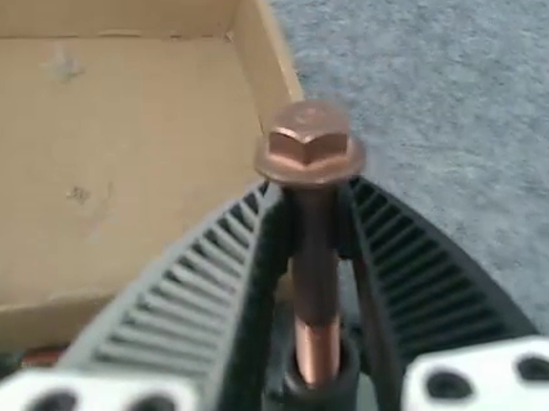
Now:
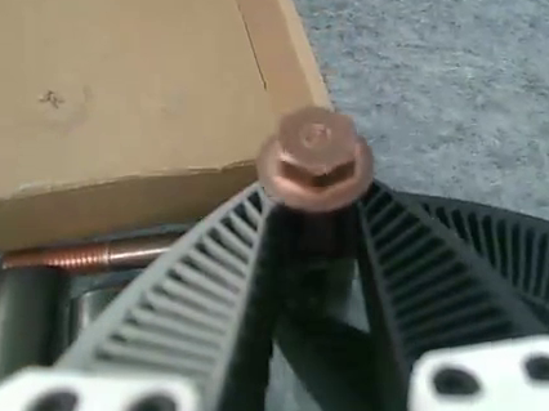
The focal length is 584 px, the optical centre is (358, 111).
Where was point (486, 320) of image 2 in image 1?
on the gripper
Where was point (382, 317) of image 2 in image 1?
on the gripper
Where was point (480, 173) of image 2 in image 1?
hidden
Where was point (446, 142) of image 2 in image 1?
hidden
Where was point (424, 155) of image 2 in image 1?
hidden
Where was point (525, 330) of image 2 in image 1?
on the gripper
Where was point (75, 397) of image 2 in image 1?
on the gripper
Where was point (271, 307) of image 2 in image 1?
on the gripper
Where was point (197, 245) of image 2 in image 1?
on the gripper
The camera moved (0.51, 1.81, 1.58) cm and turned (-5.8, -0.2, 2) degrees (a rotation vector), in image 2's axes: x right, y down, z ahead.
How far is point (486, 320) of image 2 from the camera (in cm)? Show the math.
Same point in image 1: it moves with the camera, so can't triangulate
Depth ≈ 8.6 cm
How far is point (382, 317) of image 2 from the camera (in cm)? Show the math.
Same point in image 1: it moves with the camera, so can't triangulate
Depth ≈ 9.2 cm
